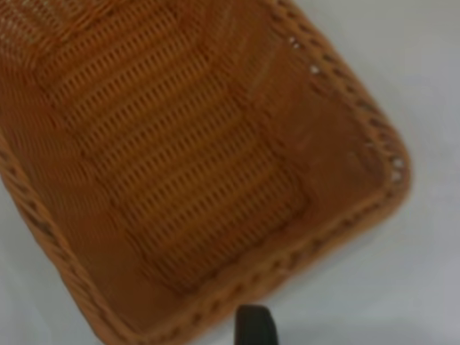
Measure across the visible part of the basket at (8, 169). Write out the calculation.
True size ≈ 20.3 cm
Opposite edges: (10, 195), (305, 16)
Apparent size = √((305 - 10)² + (195 - 16)²) = 345 px
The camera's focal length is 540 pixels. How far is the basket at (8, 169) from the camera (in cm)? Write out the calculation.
Depth = focal length · true size / apparent size = 540 · 20.3 / 345 = 31.8 cm
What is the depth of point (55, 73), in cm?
41.6
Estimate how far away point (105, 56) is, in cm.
41.8
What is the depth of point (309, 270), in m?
0.37
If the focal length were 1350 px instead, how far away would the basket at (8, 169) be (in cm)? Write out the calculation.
Depth = focal length · true size / apparent size = 1350 · 20.3 / 345 = 79.4 cm
